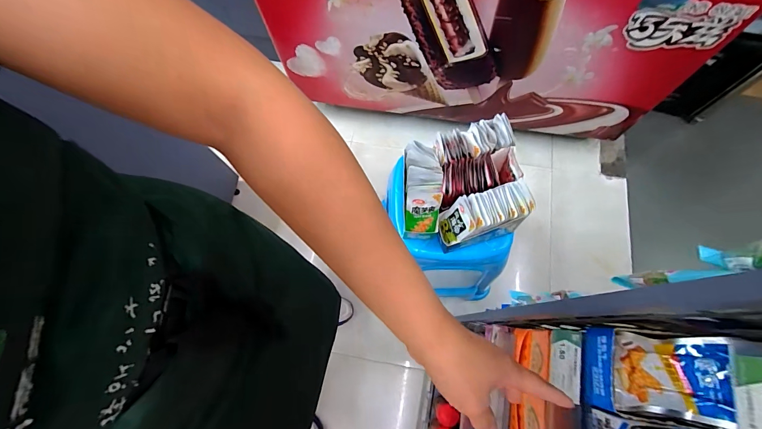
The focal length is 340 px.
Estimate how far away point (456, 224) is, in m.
0.680
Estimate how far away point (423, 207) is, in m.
0.686
